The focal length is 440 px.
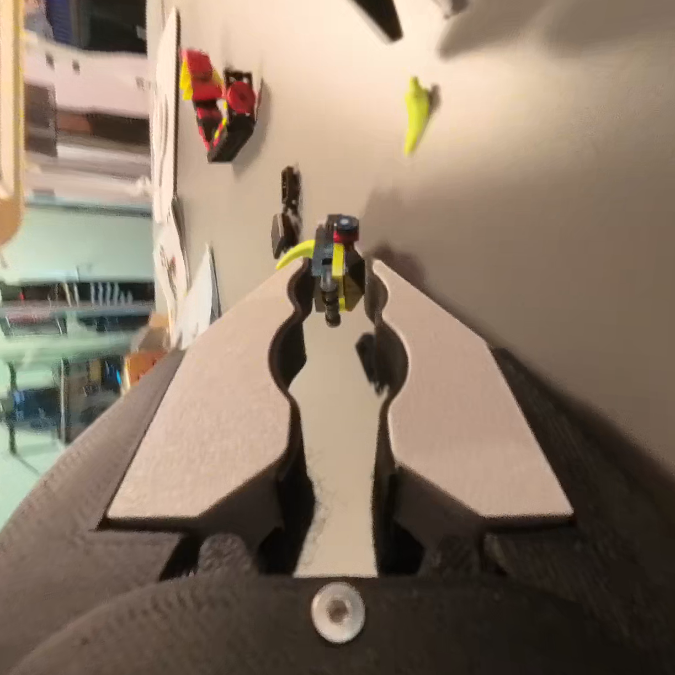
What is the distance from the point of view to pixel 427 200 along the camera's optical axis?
0.127m

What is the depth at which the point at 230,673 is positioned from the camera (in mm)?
48

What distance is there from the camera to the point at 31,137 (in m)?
2.015

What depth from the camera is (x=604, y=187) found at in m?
0.083

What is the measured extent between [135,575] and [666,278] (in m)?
0.093

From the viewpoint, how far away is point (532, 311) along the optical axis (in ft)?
0.322

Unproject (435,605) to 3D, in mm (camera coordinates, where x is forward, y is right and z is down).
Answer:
(53, 11, 30)

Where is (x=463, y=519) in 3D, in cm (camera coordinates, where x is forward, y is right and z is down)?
(6.6, 1.8, 2.6)

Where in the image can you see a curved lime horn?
(294, 255)

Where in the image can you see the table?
(617, 181)

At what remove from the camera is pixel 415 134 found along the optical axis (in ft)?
0.421

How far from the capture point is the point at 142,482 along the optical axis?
7.0cm

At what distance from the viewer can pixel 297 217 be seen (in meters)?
0.206
